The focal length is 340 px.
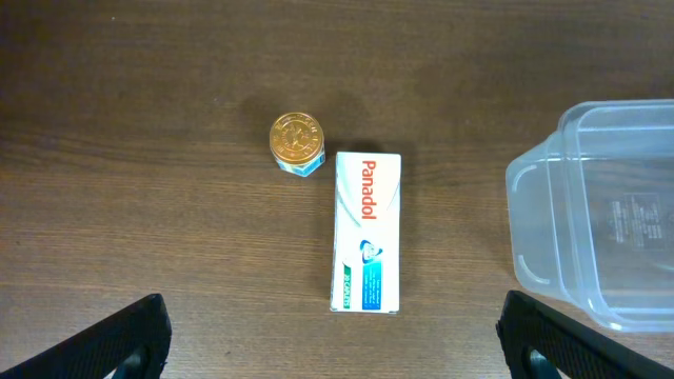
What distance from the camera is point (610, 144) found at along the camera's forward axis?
26.9 cm

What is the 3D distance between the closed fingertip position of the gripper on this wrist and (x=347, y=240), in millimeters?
162

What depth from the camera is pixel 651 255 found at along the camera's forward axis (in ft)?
0.939

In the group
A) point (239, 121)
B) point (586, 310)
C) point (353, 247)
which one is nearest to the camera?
point (586, 310)

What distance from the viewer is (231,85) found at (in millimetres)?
311

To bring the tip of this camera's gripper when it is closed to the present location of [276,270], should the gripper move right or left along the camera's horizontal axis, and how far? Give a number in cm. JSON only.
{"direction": "left", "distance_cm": 5.0}

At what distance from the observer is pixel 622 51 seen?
1.057ft

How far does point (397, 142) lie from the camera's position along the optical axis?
30.3cm

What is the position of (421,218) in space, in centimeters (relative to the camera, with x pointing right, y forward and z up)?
(7.1, 29.1, -2.3)

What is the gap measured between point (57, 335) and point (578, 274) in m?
0.374

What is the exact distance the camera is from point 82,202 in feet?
0.951

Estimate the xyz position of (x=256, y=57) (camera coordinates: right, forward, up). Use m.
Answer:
(-0.076, 0.317, 0.124)

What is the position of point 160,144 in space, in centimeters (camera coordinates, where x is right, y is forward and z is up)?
(-15.6, 30.0, 4.1)

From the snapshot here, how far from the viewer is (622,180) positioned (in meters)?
0.298

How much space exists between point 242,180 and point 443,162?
0.176 meters

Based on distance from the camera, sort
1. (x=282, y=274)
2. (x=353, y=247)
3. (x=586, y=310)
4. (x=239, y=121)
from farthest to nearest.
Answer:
(x=239, y=121) → (x=282, y=274) → (x=353, y=247) → (x=586, y=310)

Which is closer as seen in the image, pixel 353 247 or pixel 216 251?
pixel 353 247

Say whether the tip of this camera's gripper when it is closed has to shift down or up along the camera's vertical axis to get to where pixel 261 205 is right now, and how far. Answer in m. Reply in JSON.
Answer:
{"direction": "up", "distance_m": 0.021}

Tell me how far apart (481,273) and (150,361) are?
259 millimetres

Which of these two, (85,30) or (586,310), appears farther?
(85,30)

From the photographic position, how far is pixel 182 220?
0.288m

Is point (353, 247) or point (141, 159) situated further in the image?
point (141, 159)

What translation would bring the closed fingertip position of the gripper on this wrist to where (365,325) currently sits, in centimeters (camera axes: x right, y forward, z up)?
(2.3, 17.9, -7.5)

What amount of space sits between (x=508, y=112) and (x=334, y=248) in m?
0.201

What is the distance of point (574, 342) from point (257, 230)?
24.8 cm

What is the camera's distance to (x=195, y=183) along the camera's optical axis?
0.294 metres

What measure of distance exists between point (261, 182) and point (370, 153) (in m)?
0.097
